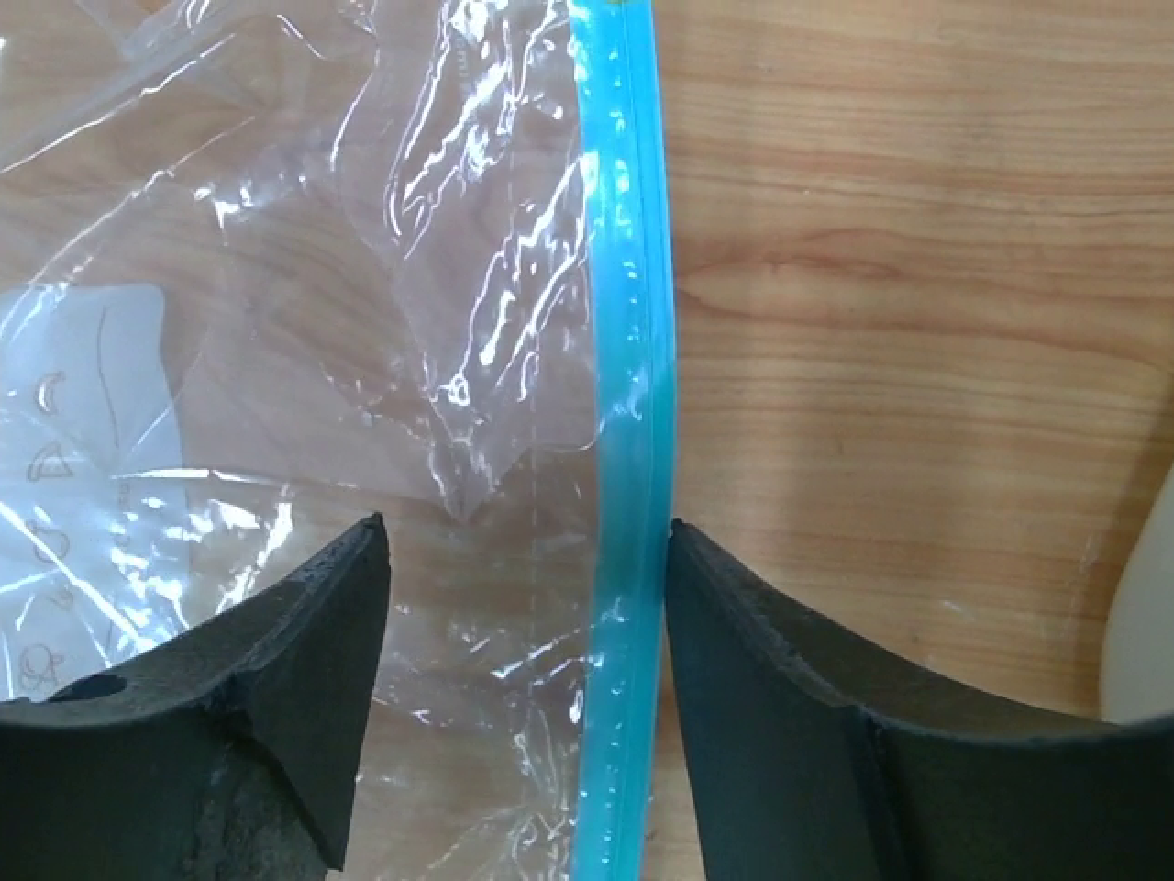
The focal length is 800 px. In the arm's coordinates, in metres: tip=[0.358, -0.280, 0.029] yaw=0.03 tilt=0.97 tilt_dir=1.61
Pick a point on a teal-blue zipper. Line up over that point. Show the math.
Teal-blue zipper: at (619, 678)
Going straight down, the gripper lands at: (527, 539)
Gap right in the picture ≈ 0.018 m
Gap up in the picture ≈ -0.028 m
Picture right, in the arm's axes = (cos(yaw), sin(yaw)) = (cos(0.03), sin(0.03)) = (1.000, 0.030)
Picture up, in the arm's axes = (-sin(yaw), cos(yaw)) = (-0.030, 1.000)
Move = gap right × picture right + gap up × picture up = 0.018 × (1.000, 0.030) + (-0.028) × (-0.030, 1.000) = (0.019, -0.027) m
New position = tip + move = (0.358, -0.280) + (0.019, -0.027) = (0.377, -0.307) m
Distance to move = √(0.019² + (-0.027)²) = 0.033 m
Lined up to begin with (within 0.02 m)? 0.033 ≥ 0.02, so no
